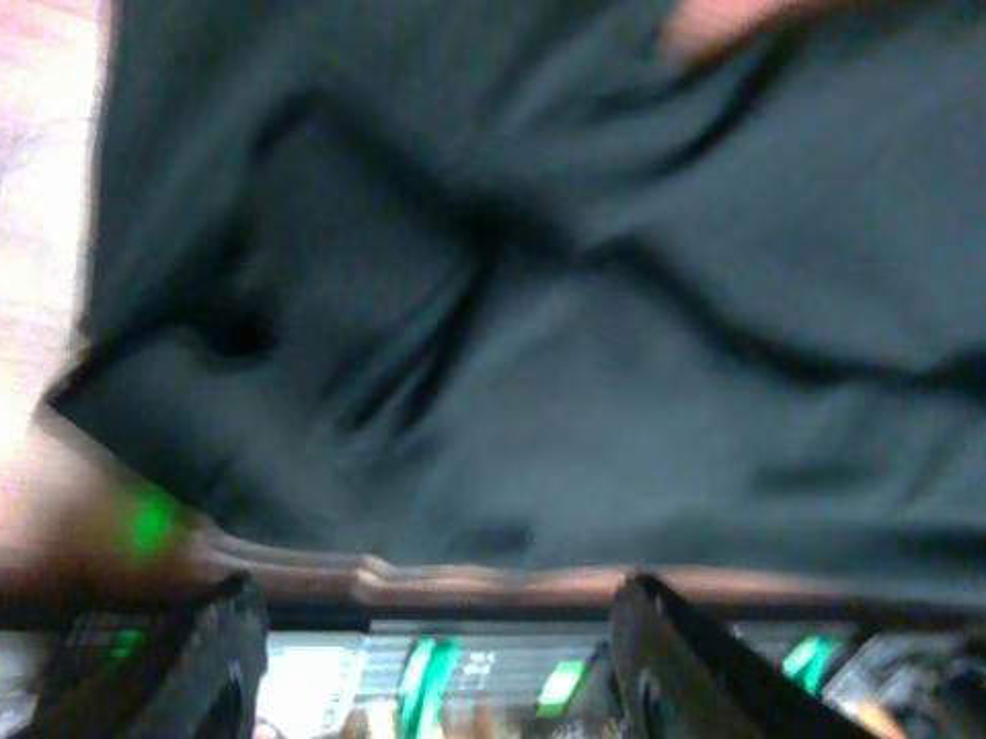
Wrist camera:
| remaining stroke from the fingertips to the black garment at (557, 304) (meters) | 0.153 |
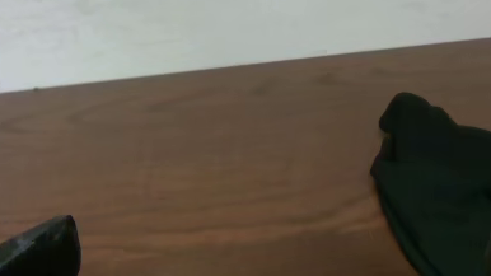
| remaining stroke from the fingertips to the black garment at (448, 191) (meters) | 0.182 |
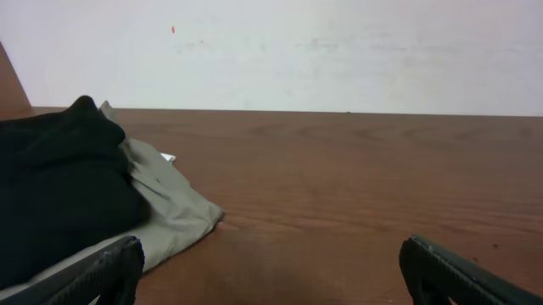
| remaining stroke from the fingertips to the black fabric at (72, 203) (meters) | 0.125 |
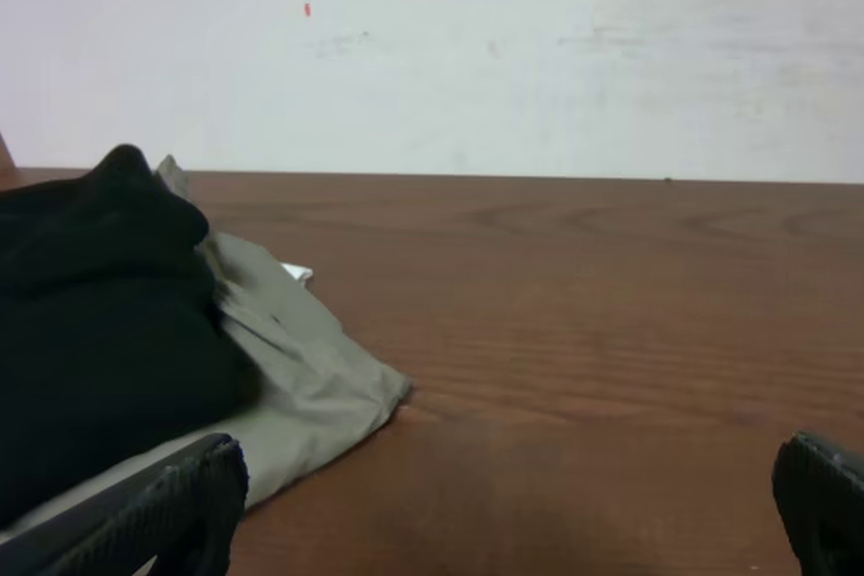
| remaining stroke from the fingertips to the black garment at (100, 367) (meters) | 0.125 |
